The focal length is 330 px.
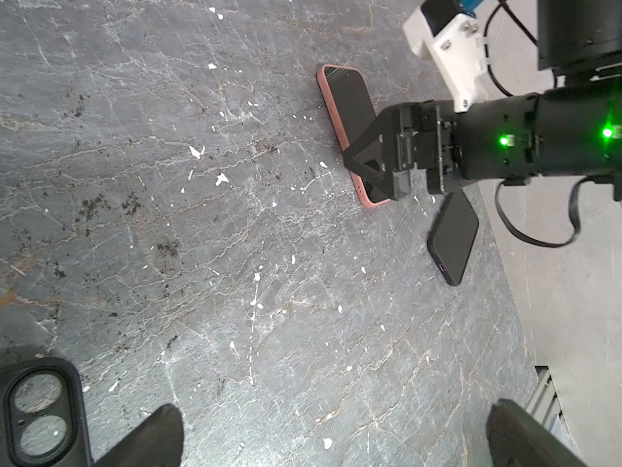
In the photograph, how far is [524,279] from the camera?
0.596 m

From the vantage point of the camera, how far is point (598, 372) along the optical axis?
0.524 metres

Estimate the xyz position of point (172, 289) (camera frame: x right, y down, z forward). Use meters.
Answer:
(-0.084, 0.032, 0.210)

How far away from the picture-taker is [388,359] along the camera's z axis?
314 millimetres

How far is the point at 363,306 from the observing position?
0.312 m

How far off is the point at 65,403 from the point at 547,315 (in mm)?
687

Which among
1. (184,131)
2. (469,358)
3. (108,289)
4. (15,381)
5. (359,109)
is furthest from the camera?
(469,358)

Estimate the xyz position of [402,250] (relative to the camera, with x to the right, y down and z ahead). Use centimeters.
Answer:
(10.8, 1.9, 37.7)

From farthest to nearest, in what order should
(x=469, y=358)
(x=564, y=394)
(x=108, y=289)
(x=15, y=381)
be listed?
(x=564, y=394), (x=469, y=358), (x=108, y=289), (x=15, y=381)

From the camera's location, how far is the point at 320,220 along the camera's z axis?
30.5 centimetres

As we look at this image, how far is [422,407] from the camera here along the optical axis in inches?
12.93

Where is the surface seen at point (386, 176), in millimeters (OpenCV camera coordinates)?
(62, -43, 263)

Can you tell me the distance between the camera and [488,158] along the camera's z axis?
231 mm

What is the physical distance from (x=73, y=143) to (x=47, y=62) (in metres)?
0.046

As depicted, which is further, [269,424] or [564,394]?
[564,394]

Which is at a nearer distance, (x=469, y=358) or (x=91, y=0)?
(x=91, y=0)

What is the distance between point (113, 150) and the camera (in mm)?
212

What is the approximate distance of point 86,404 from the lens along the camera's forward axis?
0.564ft

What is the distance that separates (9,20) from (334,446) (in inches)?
12.73

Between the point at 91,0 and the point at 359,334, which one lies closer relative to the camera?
the point at 91,0

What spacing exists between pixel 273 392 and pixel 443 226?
1.021 ft

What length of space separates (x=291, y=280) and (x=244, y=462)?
0.118 meters

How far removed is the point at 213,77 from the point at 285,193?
101 millimetres
